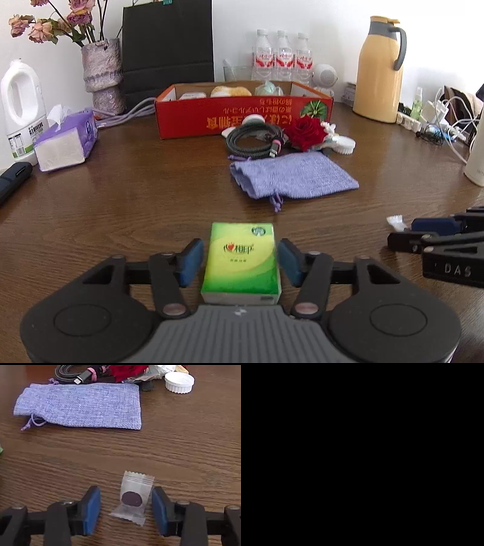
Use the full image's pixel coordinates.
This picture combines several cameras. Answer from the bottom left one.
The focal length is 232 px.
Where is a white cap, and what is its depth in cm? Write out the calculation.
Position in the image: (179, 383)
Opposite edges: (164, 380), (193, 385)
Apparent size = √((193 − 164)² + (385 − 380)²) = 29 px
Real size ≈ 4.0 cm
Distance from the camera = focal length × real size / apparent size = 232 × 4.0 / 29 = 32.0 cm
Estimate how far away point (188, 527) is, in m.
0.074
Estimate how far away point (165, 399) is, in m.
0.292
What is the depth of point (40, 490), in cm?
17.6
